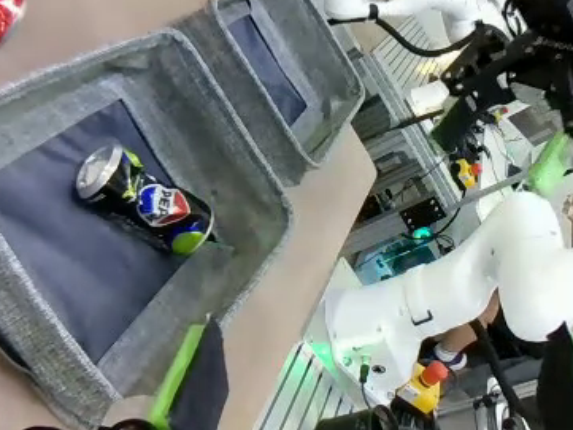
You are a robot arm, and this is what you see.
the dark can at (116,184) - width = 4 cm.
